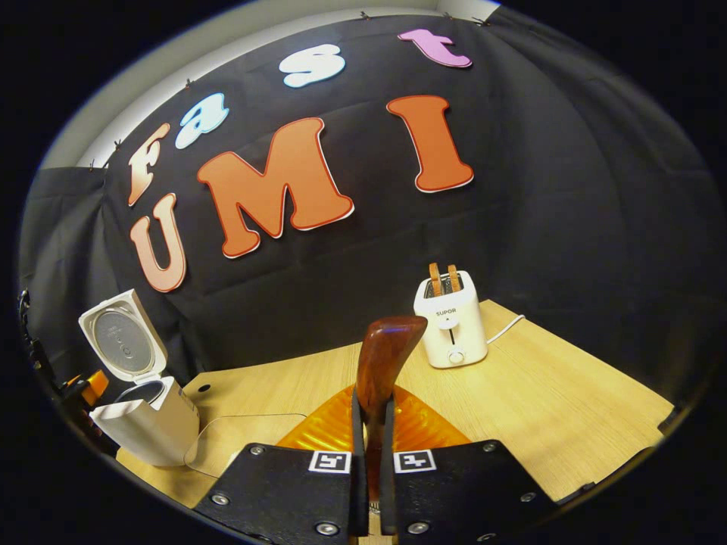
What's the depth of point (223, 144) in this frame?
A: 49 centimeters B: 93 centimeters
A
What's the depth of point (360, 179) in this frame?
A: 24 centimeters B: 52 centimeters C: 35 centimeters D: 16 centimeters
B
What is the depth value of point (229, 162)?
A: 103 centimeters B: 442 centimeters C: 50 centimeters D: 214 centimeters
C
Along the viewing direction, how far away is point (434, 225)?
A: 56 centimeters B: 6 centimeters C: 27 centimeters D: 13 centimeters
A
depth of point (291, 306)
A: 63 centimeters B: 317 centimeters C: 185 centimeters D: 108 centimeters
A
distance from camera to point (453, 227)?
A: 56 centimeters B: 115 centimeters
A
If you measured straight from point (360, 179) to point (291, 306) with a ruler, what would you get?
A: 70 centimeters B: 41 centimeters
B
